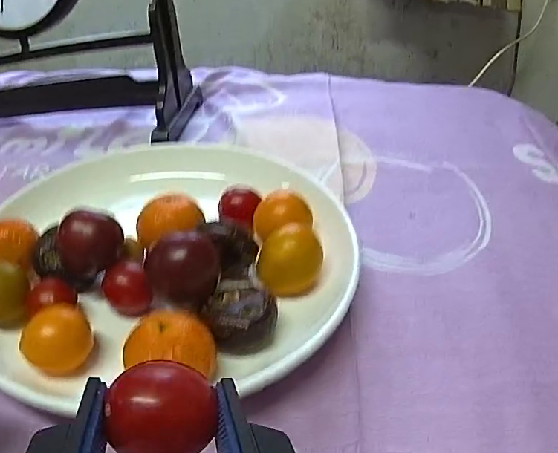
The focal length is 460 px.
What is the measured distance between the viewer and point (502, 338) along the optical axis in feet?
0.807

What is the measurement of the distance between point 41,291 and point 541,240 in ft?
1.153

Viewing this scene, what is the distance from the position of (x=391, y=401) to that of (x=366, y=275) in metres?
0.091

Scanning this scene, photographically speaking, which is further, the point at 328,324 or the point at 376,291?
the point at 376,291

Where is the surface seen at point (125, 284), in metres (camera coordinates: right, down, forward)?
(-0.085, 0.032, 0.243)

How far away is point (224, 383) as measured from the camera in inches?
4.57

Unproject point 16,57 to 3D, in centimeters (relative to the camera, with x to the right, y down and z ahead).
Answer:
(-28.7, -20.6, 44.0)

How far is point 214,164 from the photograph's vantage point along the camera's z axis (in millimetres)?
366

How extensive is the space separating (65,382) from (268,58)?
39.01 inches

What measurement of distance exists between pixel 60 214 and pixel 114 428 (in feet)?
0.879

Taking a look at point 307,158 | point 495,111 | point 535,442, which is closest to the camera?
point 535,442

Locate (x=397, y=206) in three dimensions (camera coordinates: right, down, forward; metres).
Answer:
(0.093, -0.017, 0.349)

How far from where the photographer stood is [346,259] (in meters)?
0.267

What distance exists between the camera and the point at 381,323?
0.259 meters

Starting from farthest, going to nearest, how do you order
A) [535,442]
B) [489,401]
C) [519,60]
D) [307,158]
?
[519,60] > [307,158] > [489,401] > [535,442]

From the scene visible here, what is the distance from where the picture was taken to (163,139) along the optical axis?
1.394 ft

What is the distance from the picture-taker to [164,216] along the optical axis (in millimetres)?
277

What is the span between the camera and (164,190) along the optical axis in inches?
14.05

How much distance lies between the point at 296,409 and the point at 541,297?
0.185 meters

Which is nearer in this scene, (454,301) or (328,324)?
(328,324)

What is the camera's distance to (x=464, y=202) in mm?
352

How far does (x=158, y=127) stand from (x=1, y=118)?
237mm

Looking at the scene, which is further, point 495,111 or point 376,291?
point 495,111
